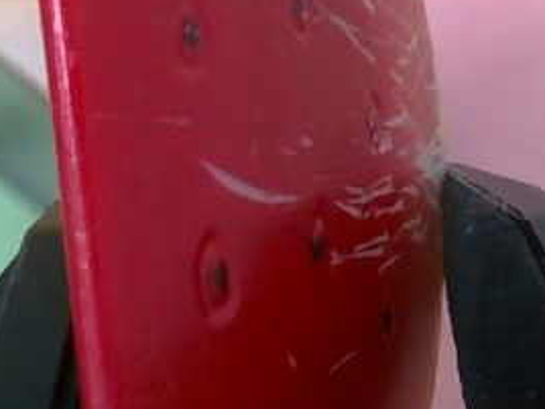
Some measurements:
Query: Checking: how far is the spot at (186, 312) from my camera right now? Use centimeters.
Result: 6.2 cm
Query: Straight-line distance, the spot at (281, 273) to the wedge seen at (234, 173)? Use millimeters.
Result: 10 mm
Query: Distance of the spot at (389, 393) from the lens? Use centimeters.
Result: 8.8 cm
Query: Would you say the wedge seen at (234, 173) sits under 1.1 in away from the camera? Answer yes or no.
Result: no
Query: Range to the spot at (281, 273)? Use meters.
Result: 0.071 m
